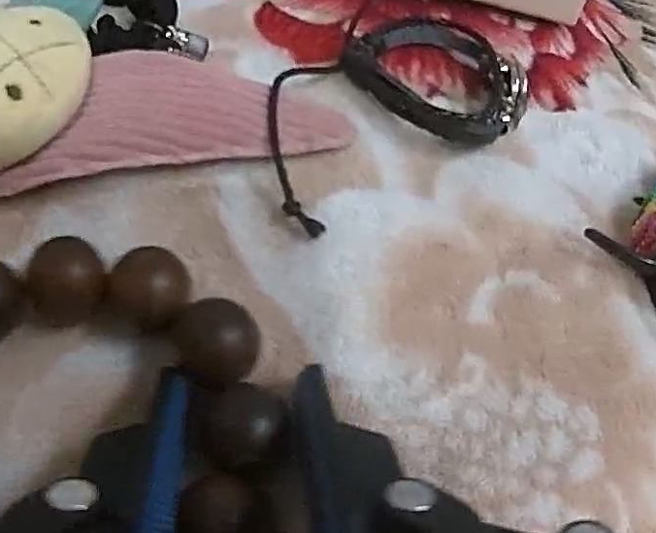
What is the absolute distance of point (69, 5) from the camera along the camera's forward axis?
0.154m

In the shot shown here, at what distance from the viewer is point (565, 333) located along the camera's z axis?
0.148 m

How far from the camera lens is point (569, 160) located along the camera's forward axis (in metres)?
0.198

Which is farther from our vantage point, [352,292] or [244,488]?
[352,292]

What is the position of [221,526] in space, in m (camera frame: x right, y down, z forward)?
(-0.018, 0.047, 0.098)

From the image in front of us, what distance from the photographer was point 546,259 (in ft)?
0.538

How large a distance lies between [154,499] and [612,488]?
10.1 cm

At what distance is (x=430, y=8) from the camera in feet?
0.795

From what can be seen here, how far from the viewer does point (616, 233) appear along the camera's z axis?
179 mm

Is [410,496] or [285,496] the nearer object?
[410,496]

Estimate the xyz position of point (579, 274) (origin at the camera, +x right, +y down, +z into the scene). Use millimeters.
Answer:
(73, 3, 163)

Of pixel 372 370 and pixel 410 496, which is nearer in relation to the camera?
pixel 410 496

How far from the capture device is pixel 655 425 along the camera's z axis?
0.133 metres

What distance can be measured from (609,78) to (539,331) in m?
0.153

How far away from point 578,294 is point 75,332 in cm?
13.1

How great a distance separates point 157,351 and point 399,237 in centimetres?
7.0

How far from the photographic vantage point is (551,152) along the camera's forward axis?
19.7 centimetres

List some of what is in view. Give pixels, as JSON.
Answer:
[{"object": "brown wooden bead bracelet", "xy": [62, 285]}, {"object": "black cord bracelet", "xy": [441, 75]}]
